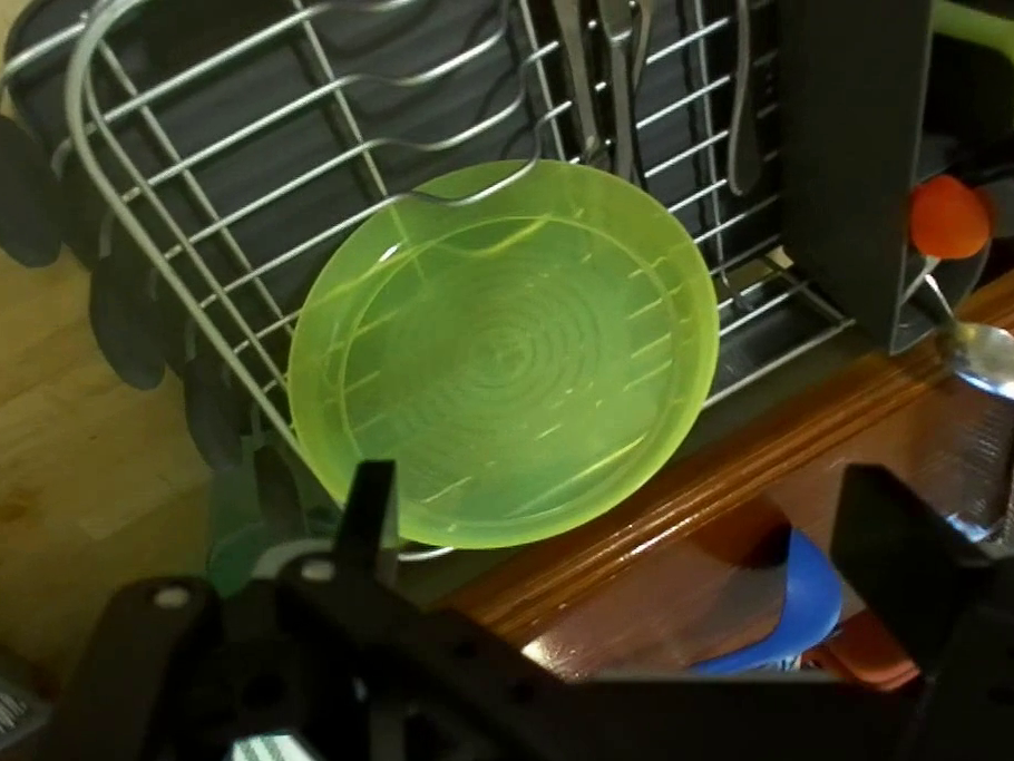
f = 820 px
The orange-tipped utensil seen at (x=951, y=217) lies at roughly 35.1 cm from the camera.
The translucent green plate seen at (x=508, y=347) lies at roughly 36.4 cm from the camera.
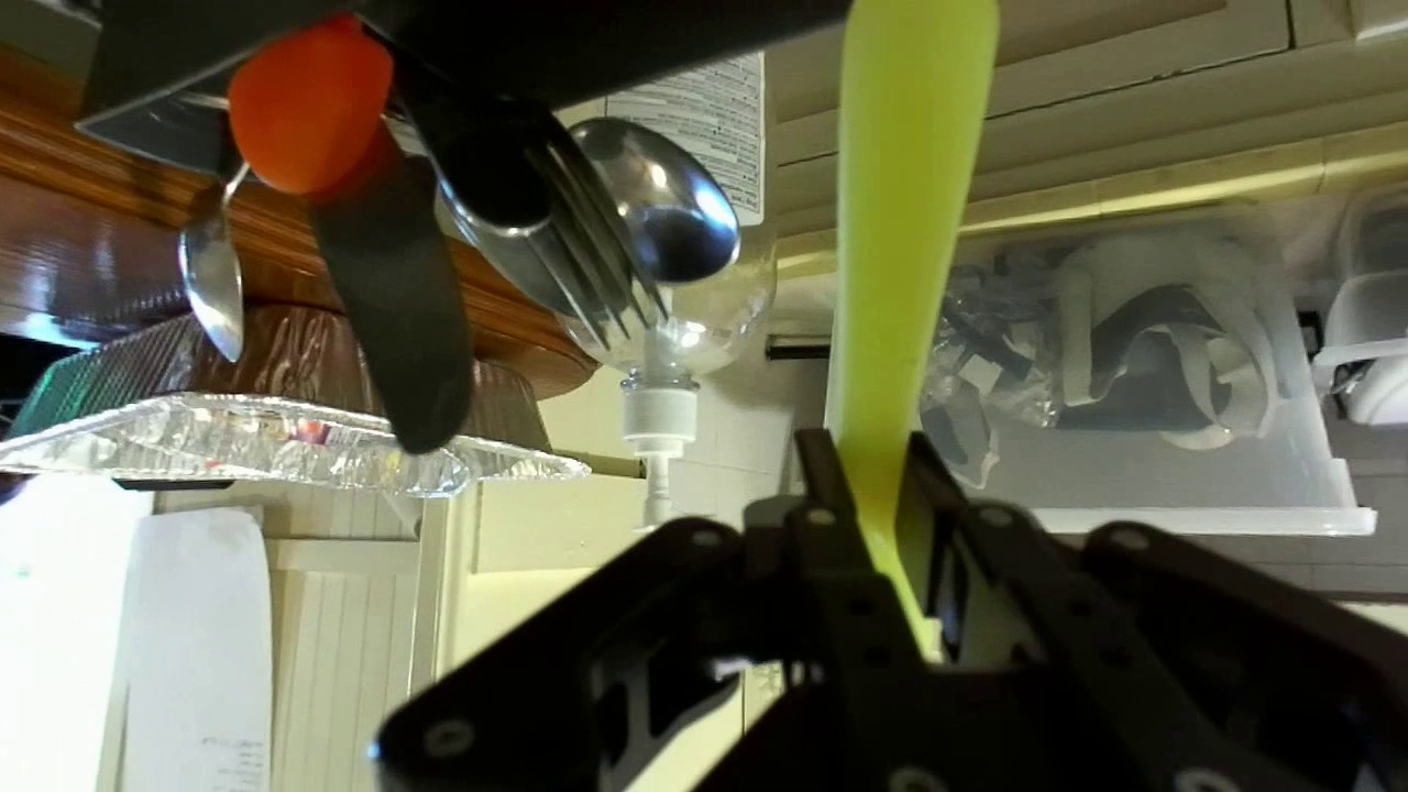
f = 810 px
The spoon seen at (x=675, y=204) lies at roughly 20.9 cm from the camera.
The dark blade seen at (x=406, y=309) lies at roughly 14.1 cm from the camera.
